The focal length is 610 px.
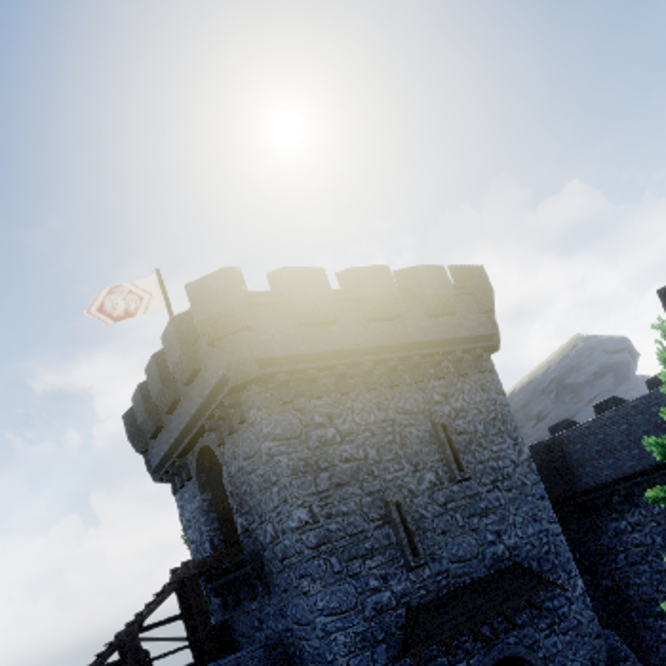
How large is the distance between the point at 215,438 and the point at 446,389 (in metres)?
7.91

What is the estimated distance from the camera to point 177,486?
2337cm

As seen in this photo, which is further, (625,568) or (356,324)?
(625,568)

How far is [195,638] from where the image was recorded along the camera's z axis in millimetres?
18381

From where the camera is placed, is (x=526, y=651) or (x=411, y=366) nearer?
(x=526, y=651)

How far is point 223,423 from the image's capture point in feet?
63.4

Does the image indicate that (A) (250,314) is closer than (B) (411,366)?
Yes

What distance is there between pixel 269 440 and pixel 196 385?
3822 millimetres

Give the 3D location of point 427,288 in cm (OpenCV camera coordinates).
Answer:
(331, -139, 2116)

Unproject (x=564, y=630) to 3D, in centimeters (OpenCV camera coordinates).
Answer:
(754, 975, 1808)

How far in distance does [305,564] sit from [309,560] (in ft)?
0.49

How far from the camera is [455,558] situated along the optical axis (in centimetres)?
1762

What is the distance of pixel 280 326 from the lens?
1829 cm

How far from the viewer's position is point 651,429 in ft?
69.2

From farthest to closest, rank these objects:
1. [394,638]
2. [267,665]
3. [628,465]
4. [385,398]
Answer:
[628,465], [385,398], [267,665], [394,638]

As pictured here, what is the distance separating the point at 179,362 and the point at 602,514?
17587mm

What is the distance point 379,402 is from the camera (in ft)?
62.9

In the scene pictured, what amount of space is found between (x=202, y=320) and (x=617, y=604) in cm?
1978

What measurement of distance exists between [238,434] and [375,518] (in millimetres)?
4831

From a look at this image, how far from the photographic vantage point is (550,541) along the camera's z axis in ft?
64.4

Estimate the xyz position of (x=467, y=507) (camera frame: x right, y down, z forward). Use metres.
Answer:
(4.35, 5.69, 18.74)

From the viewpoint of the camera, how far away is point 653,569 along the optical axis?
2159 centimetres

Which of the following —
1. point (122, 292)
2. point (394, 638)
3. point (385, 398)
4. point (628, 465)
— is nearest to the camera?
point (394, 638)
